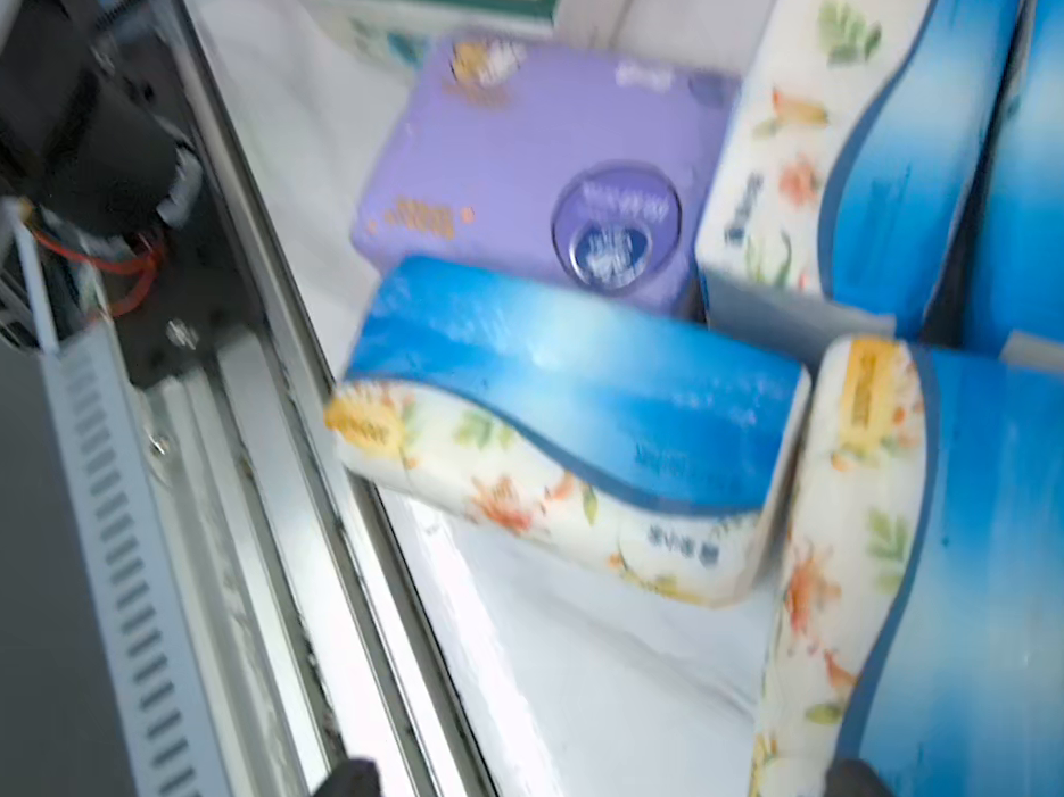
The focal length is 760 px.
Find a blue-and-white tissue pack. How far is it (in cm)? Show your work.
Position in the image: (574, 420)
Endpoints: (354, 345), (781, 497)
Apparent size = sqrt((781 - 354)^2 + (497 - 345)^2) = 453 px
Real size ≈ 13.5 cm
Distance from the camera = focal length * real size / apparent size = 760 * 13.5 / 453 = 22.6 cm
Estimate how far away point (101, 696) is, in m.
0.328
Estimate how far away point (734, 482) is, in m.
0.201
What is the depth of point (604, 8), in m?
0.345
